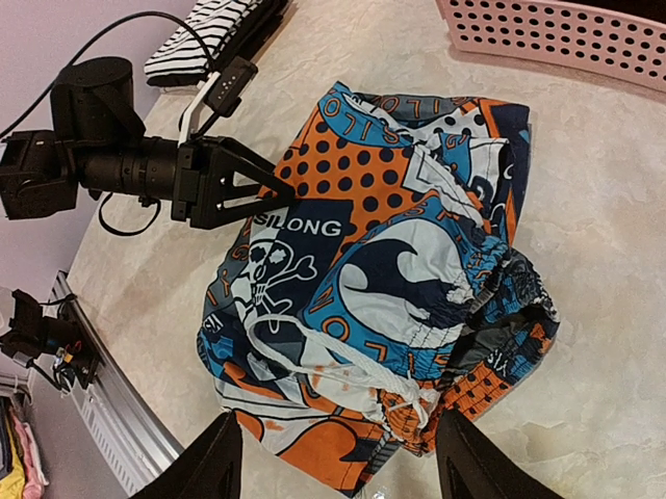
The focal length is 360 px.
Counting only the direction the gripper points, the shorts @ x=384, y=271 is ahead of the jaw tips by 143 millimeters.
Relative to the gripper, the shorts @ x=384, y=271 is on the right.
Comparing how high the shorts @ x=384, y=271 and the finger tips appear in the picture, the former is higher.
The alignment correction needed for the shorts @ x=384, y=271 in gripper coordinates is 33 millimeters to the right and 25 millimeters down.
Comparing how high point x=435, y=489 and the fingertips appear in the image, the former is lower.
